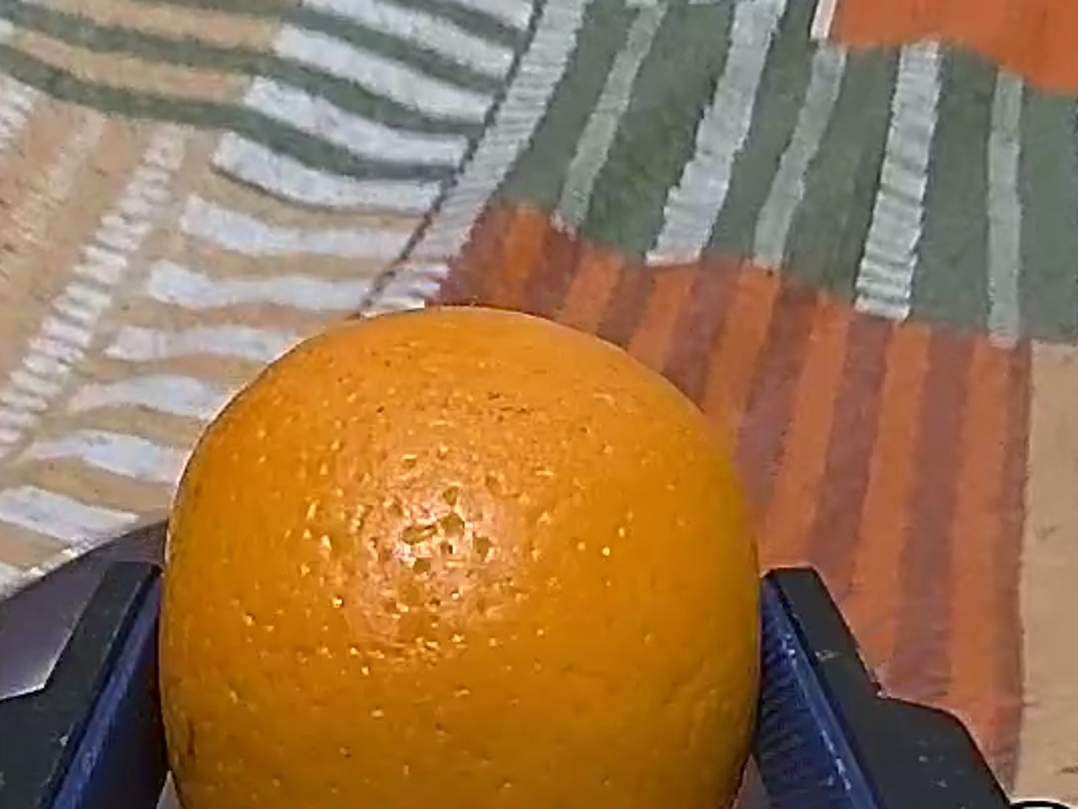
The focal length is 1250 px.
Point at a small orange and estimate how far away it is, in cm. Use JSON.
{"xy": [461, 554], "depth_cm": 9.8}
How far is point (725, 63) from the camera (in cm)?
40.9
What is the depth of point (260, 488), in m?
0.105
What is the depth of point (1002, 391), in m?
0.320
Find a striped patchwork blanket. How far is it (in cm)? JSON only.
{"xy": [952, 135], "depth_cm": 38.6}
